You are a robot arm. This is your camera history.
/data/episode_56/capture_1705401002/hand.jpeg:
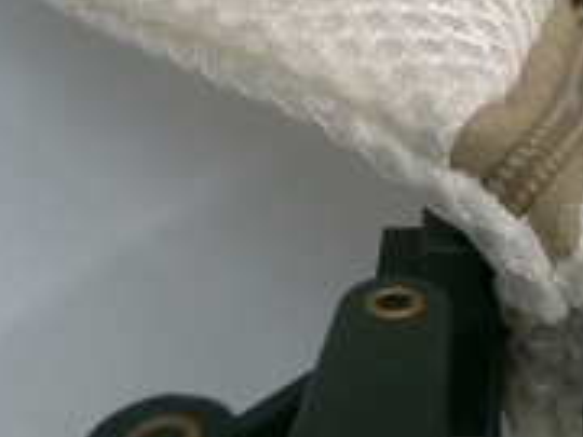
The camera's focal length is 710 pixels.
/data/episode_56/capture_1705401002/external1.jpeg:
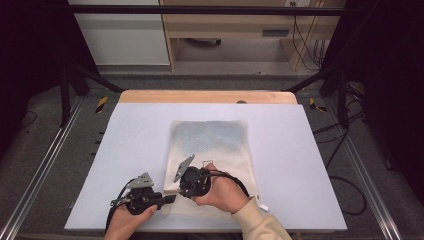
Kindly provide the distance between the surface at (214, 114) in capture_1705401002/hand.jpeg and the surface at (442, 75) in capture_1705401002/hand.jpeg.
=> 7.9 centimeters
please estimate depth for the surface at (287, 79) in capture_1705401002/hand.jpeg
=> 7.9 centimeters
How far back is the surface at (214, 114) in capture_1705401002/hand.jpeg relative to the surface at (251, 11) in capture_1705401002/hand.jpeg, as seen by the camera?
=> 6.5 centimeters
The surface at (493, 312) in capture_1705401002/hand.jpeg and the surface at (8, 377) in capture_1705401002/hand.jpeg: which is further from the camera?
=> The surface at (8, 377) in capture_1705401002/hand.jpeg
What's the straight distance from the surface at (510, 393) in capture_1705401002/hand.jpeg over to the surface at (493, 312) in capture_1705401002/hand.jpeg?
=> 1.1 centimeters
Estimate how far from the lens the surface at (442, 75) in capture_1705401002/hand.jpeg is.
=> 7.5 centimeters
